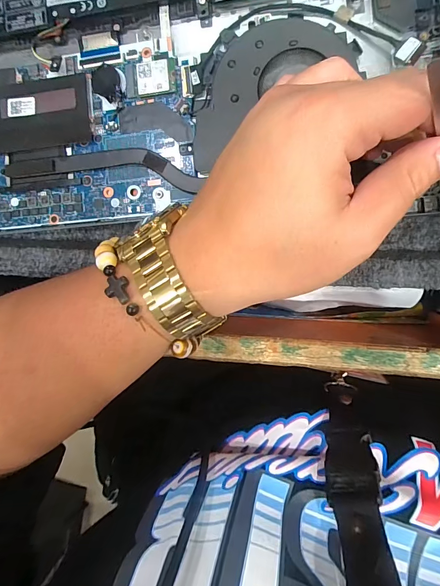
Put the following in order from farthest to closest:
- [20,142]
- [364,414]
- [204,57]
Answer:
[364,414], [20,142], [204,57]

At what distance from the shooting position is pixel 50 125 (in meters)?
0.213

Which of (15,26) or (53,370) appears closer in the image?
(53,370)

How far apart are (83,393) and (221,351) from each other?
88 mm

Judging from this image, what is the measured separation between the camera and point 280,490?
24.4cm

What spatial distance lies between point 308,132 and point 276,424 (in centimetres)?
23.7

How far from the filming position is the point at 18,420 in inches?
7.12

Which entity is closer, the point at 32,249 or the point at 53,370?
the point at 53,370

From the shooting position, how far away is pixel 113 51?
0.200 meters

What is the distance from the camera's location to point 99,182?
21.8 cm

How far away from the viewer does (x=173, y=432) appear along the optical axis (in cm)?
43.5

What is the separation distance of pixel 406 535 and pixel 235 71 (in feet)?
1.016

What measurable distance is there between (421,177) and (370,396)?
287mm

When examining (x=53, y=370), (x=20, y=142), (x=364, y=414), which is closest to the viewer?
(x=53, y=370)

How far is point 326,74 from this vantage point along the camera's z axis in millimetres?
151

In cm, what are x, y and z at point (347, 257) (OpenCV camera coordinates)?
(5.4, -1.7, 14.2)

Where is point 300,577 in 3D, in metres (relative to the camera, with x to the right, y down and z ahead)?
(0.043, 0.143, 0.205)

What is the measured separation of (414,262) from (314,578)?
18.0 cm

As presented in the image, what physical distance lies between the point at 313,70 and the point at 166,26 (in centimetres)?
11.4

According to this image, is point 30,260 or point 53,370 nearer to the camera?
point 53,370

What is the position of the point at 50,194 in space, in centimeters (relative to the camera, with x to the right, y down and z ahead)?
(-11.5, -7.1, 22.4)

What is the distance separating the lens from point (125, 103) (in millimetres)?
206

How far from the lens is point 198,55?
194 millimetres
